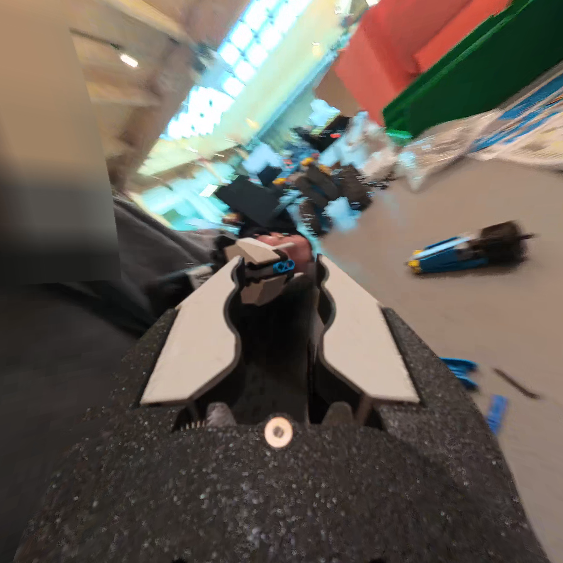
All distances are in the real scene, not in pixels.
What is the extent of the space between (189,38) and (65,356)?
5602mm

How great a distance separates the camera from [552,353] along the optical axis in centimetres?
13.8

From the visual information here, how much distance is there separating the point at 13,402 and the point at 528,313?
1.240 feet

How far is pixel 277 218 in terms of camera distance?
4.066ft

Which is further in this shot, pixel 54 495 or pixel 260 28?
pixel 260 28

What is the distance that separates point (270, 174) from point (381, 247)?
4.127 m

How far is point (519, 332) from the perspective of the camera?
157mm

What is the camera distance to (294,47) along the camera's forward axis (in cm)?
475.0

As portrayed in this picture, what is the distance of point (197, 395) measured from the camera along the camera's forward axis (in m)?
0.063

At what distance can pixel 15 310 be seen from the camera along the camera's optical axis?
211 millimetres

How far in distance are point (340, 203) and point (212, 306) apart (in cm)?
60.3

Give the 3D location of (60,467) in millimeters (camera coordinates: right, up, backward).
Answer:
(-46, -39, -49)

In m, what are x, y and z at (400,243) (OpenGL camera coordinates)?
(0.160, 0.051, -0.319)

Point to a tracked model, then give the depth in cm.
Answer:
(329, 186), 49.5 cm

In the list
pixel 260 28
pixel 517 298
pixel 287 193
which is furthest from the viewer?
pixel 260 28

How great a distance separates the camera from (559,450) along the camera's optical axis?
0.368 feet

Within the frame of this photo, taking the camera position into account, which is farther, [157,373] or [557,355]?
[557,355]

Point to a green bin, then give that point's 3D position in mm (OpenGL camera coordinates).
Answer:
(487, 67), at (330, 344, -378)

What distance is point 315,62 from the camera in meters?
4.886
